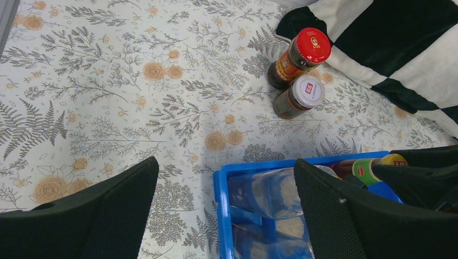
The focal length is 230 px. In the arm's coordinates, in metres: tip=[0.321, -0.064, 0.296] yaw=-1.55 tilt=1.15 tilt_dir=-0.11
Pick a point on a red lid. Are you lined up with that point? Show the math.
Red lid: pixel (314, 45)
Where the gripper would land if lowered vertically: (186, 181)
Error right in the picture: about 0.190 m
Error up in the picture: about 0.221 m
Picture right, in the arm's axes = (cos(yaw), sin(yaw)) = (cos(-1.55), sin(-1.55)) = (0.021, -1.000)
Picture up, in the arm's axes = (-sin(yaw), cos(yaw)) = (1.000, 0.021)
Move = error right * picture right + error up * picture up = 0.190 * (0.021, -1.000) + 0.221 * (1.000, 0.021) = (0.225, -0.185) m
Goal = tip + move = (0.321, -0.064) + (0.225, -0.185) = (0.546, -0.249) m
Distance to move = sqrt(0.225^2 + (-0.185)^2) = 0.291 m
Lined up (within 0.02 m)? 0.291 >= 0.02, so no
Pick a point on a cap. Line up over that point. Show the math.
Cap: pixel (307, 86)
Where the gripper would land if lowered vertically: (186, 181)
Error right in the picture: about 0.198 m
Error up in the picture: about 0.166 m
Picture right, in the arm's axes = (cos(yaw), sin(yaw)) = (cos(-1.55), sin(-1.55)) = (0.021, -1.000)
Picture up, in the arm's axes = (-sin(yaw), cos(yaw)) = (1.000, 0.021)
Move = error right * picture right + error up * picture up = 0.198 * (0.021, -1.000) + 0.166 * (1.000, 0.021) = (0.170, -0.195) m
Goal = tip + move = (0.321, -0.064) + (0.170, -0.195) = (0.491, -0.259) m
Distance to move = sqrt(0.170^2 + (-0.195)^2) = 0.259 m
Lined up already (within 0.02 m)? 0.259 >= 0.02, so no
